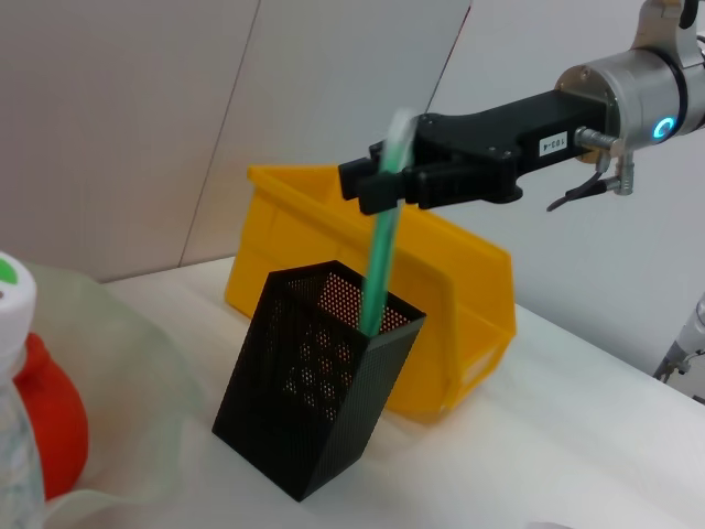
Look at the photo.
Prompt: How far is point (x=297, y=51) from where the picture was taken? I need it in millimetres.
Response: 588 millimetres

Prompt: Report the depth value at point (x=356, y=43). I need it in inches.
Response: 26.2 inches

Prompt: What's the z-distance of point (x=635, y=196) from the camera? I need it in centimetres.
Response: 80.6 centimetres

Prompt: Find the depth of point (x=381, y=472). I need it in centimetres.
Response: 43.0 centimetres

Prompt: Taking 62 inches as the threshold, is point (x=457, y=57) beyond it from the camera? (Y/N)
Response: N

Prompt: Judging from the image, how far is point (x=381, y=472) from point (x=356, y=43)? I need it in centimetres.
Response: 42.3 centimetres

